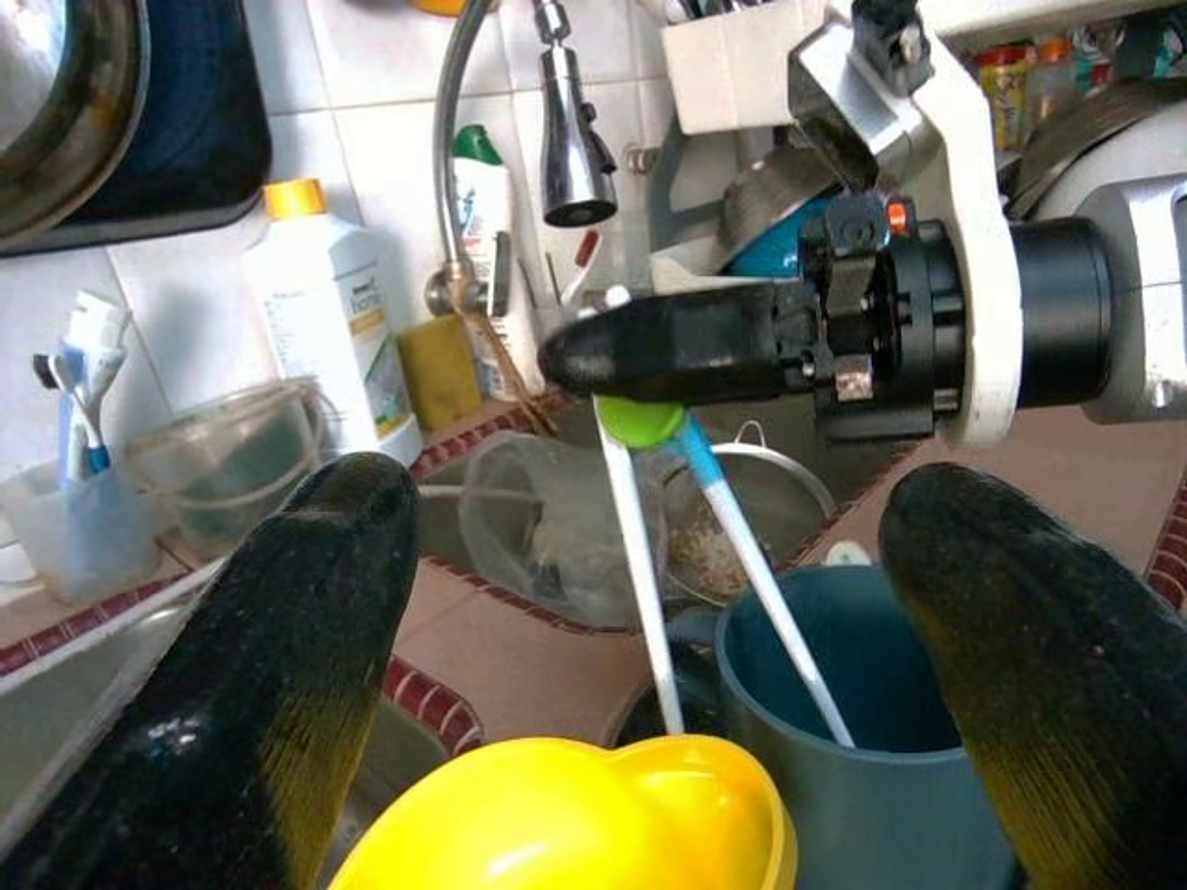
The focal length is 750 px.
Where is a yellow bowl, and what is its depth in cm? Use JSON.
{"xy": [681, 811], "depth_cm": 19.3}
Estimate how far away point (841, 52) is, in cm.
17.7
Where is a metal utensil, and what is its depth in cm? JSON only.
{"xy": [71, 56], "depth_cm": 39.1}
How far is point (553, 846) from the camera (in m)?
0.206
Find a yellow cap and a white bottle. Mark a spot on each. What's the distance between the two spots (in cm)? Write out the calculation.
Yellow cap: pixel (290, 199), depth: about 51.3 cm
White bottle: pixel (316, 269), depth: about 50.9 cm
Difference in the image plane: about 5.3 cm
Depth difference = 51.3 - 50.9 = 0.4 cm
Straight-line distance = sqrt(difference in the image plane^2 + depth difference^2) = sqrt(5.3^2 + 0.4^2) = 5.3 cm
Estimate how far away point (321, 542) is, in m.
0.073
